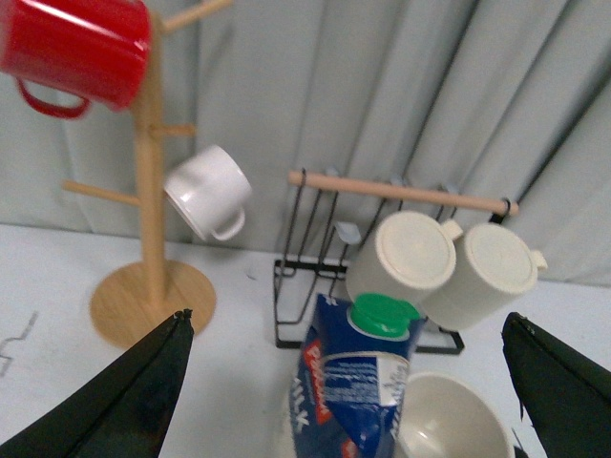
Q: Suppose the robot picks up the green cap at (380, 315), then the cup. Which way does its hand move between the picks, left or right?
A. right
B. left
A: B. left
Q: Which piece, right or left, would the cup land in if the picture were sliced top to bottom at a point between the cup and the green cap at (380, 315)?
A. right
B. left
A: B. left
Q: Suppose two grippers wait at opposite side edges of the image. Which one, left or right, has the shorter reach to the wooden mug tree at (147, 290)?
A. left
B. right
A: A. left
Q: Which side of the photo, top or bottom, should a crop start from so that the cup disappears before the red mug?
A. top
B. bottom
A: B. bottom
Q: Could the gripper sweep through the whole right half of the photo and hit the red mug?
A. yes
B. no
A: B. no
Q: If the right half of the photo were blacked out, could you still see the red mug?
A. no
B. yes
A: B. yes
